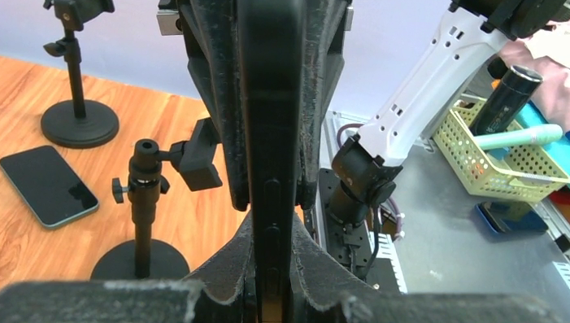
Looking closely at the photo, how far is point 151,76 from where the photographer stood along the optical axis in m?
0.756

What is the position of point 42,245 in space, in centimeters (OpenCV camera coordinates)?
(-29.1, 10.1, 40.9)

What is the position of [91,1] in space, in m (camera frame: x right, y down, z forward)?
(-0.244, -0.201, 0.441)

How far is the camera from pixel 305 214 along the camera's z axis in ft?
1.870

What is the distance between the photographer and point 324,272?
8.3 cm

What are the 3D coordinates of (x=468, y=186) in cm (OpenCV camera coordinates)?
(38.5, 5.3, 74.0)

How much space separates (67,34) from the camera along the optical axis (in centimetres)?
44.8

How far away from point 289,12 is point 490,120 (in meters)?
0.894

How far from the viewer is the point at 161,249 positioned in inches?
17.14

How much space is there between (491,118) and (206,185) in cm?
76.0

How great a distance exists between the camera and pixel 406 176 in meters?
0.724

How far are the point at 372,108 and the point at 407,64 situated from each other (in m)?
0.122

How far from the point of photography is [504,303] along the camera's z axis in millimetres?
34

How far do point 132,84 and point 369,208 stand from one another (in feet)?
1.847

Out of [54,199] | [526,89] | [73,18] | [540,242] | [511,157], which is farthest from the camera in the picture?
[511,157]

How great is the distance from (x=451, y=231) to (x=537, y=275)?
0.164m

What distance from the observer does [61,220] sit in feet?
1.404

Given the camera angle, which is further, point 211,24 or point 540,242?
point 540,242

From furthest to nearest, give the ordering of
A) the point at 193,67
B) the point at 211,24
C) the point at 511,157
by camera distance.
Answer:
the point at 511,157, the point at 193,67, the point at 211,24

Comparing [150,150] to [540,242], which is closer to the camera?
[150,150]

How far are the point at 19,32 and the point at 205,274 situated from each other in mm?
831

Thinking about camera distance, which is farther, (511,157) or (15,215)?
(511,157)

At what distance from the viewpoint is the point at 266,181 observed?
65 mm
